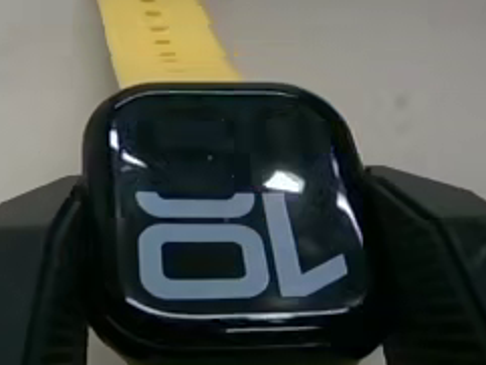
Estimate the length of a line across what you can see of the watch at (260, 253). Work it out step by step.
Actual size ≈ 3.1 cm
Opposite edges: (97, 256), (371, 251)
Size in the image = √((371 - 97)² + (256 - 251)²) = 274 px
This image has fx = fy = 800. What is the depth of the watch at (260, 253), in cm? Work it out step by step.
Depth = focal length × actual size / size in the image = 800 × 3.1 / 274 = 9.1 cm
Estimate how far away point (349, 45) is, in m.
0.163
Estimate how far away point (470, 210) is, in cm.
8.0
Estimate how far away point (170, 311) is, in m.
0.084
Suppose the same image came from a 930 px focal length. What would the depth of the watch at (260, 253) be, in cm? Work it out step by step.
Depth = focal length × actual size / size in the image = 930 × 3.1 / 274 = 10.5 cm
